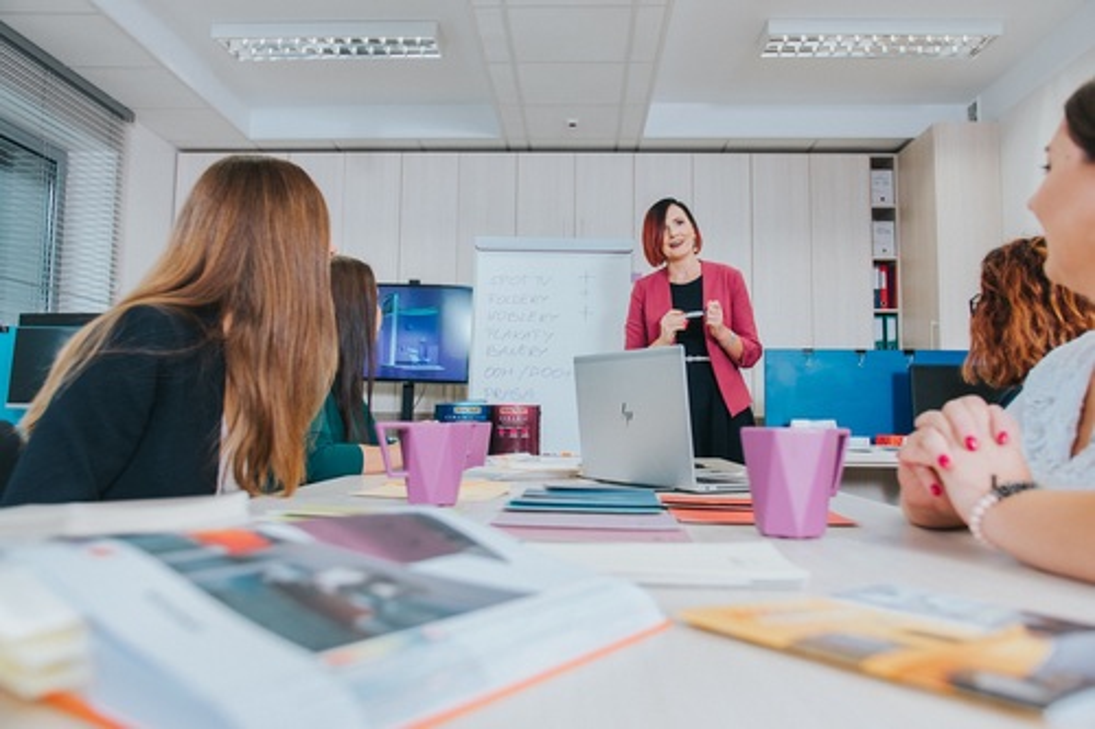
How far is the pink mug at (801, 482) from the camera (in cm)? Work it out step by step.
Endpoints: (794, 426), (794, 539)
Physical size ≈ 11.3 cm
Size in the image = 539 − 426 = 113 px
Focal length ≈ 720 px
Distance = focal length × physical size ÷ size in the image = 720 × 11.3 ÷ 113 = 72.0 cm
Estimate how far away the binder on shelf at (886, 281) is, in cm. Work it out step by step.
Endpoints: (884, 260), (885, 309)
Physical size ≈ 29.8 cm
Size in the image = √((885 − 884)² + (309 − 260)²) = 49 px
Distance = focal length × physical size ÷ size in the image = 720 × 29.8 ÷ 49 = 437.9 cm
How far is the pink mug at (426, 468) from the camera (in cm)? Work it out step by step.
Endpoints: (380, 450), (488, 450)
Physical size ≈ 13.6 cm
Size in the image = 488 − 380 = 108 px
Distance = focal length × physical size ÷ size in the image = 720 × 13.6 ÷ 108 = 90.7 cm
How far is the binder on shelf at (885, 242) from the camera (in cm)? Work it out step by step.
Endpoints: (883, 220), (884, 258)
Physical size ≈ 23.4 cm
Size in the image = √((884 − 883)² + (258 − 220)²) = 38 px
Distance = focal length × physical size ÷ size in the image = 720 × 23.4 ÷ 38 = 443.4 cm
